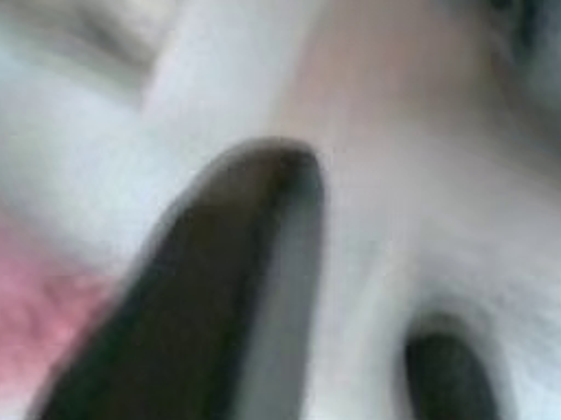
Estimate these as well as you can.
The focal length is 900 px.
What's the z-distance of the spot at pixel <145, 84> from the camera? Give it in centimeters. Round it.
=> 76 cm
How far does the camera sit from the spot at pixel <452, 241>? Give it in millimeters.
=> 678 mm
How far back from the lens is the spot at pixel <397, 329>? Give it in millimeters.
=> 680 mm
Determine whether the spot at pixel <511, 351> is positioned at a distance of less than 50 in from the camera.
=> yes
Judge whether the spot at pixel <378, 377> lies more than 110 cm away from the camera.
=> no
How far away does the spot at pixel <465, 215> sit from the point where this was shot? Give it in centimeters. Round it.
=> 68 cm
